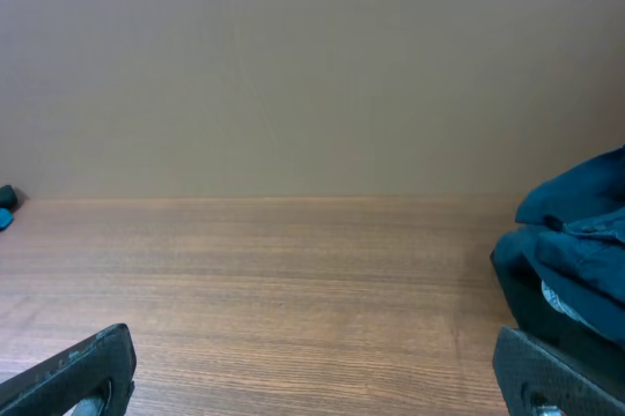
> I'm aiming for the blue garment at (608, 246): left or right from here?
right
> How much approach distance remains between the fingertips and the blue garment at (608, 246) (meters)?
approximately 0.154 m
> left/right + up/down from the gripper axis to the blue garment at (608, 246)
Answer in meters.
right: 0.198 m, down: 0.062 m
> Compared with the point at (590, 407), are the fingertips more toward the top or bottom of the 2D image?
top
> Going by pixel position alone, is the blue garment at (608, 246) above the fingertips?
yes
